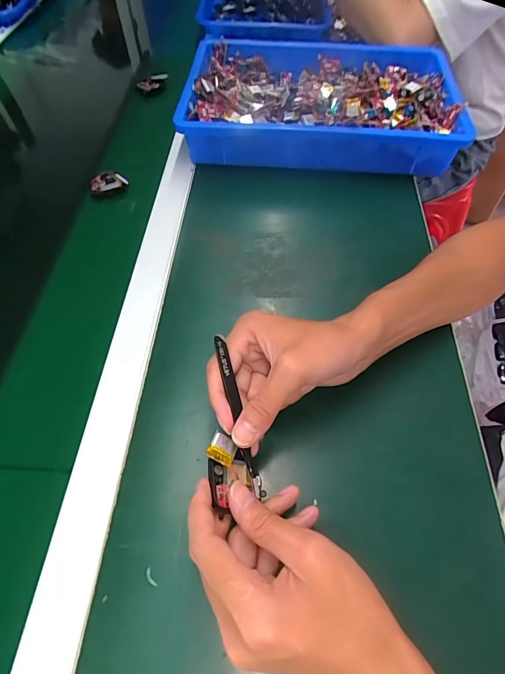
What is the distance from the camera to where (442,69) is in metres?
0.551

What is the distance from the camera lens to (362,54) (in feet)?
1.939

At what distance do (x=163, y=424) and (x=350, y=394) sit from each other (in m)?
0.165

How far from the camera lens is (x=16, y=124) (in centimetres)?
214.5

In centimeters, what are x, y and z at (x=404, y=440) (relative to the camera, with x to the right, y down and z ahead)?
(12.6, 8.6, 31.9)

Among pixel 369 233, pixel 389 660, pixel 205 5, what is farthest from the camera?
pixel 205 5

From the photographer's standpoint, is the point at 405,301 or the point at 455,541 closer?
the point at 455,541

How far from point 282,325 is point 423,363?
142 millimetres

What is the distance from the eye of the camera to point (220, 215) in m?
0.483

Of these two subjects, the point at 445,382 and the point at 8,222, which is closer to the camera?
the point at 445,382

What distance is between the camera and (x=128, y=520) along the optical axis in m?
0.296

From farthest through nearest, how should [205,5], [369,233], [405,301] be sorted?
[205,5], [369,233], [405,301]

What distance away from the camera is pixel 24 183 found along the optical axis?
52.07 inches

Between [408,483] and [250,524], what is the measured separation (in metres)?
0.137

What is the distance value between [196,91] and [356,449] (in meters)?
0.508

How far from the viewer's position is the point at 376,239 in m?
0.454

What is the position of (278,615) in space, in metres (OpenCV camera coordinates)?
(0.013, 0.139, 0.192)

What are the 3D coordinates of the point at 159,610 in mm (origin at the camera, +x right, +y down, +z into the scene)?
(-64, 188, 265)

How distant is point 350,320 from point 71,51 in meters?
1.310

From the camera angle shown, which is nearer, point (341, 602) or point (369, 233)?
point (341, 602)

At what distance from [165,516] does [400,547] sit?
6.91 inches

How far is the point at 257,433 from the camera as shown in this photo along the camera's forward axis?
268 mm

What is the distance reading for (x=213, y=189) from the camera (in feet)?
1.673
